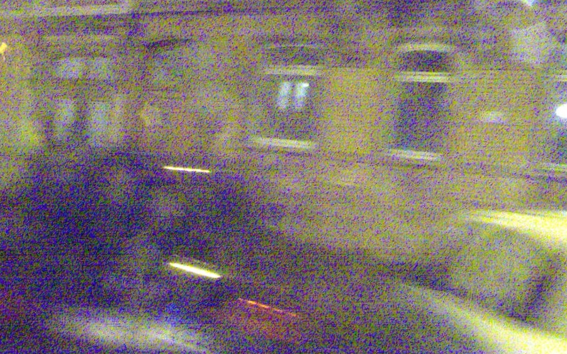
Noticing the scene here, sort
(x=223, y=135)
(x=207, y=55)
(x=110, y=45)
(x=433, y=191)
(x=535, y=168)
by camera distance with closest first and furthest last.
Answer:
(x=535, y=168) → (x=433, y=191) → (x=223, y=135) → (x=110, y=45) → (x=207, y=55)

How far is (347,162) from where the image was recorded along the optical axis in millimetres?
12061

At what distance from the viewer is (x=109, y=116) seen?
48.6 ft

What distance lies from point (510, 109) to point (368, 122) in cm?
246

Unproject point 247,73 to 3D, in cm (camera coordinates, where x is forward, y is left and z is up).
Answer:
(1315, 80, 212)

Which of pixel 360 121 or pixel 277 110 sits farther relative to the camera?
pixel 277 110

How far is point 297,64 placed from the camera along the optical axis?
12.9 m

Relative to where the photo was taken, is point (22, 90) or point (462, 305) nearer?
point (462, 305)

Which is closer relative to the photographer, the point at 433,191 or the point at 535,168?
the point at 535,168

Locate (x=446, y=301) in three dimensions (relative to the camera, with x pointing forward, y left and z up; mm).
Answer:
(3305, -839, -623)

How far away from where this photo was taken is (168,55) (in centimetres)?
1479

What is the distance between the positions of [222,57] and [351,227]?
6175mm

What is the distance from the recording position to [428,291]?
12.1 ft

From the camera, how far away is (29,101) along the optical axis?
16.1m

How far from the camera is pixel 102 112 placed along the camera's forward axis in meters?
15.1

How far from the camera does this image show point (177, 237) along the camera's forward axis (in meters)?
2.50

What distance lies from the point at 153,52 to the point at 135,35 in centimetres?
57

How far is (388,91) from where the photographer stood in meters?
11.9

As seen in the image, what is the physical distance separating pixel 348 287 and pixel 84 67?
39.2ft

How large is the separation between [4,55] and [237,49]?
25.8 feet

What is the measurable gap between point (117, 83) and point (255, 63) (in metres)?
3.67

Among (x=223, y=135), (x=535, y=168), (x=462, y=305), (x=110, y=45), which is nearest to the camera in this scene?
(x=462, y=305)

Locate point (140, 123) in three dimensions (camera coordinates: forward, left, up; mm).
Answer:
(14703, 3451, 1240)
